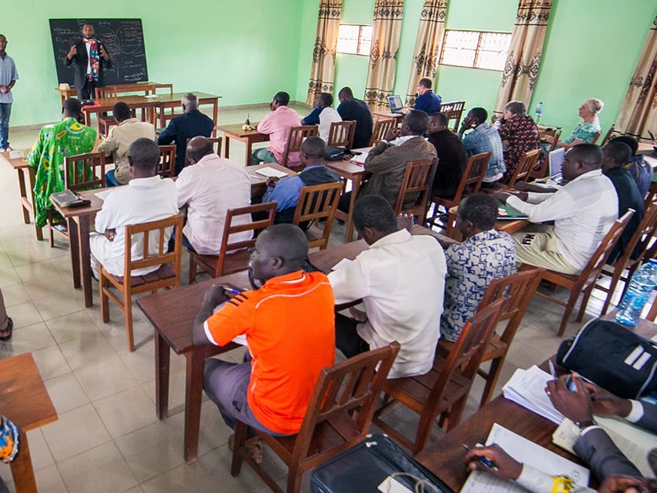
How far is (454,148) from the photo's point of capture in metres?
4.61

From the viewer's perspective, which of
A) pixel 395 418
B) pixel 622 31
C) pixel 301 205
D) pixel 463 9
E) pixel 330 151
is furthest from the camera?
pixel 463 9

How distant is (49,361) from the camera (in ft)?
8.93

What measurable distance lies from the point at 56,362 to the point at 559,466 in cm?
253

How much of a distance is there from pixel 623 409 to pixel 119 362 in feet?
7.95

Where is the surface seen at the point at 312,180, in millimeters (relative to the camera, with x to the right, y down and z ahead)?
(-121, -455, 3467)

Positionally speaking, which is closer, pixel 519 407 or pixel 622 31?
pixel 519 407

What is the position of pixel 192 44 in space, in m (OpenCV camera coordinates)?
(-2.46, -3.65, 8.82)

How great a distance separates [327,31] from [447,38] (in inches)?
98.8

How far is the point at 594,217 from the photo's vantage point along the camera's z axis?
328 centimetres

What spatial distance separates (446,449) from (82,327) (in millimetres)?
2447

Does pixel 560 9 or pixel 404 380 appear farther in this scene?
pixel 560 9

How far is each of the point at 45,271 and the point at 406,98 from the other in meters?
7.23

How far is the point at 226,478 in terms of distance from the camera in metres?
2.19

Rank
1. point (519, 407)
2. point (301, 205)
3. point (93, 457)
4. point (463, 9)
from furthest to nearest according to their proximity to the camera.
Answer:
1. point (463, 9)
2. point (301, 205)
3. point (93, 457)
4. point (519, 407)

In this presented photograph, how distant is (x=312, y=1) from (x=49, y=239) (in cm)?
798

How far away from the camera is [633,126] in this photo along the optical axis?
681cm

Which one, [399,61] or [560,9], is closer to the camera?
[560,9]

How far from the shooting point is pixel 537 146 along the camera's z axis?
527 centimetres

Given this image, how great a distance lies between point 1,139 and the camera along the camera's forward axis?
6.34m

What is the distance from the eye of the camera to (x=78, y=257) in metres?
3.34

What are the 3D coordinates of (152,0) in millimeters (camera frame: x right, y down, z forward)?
(-2917, -4075, 8020)

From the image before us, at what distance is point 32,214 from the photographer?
14.6 feet
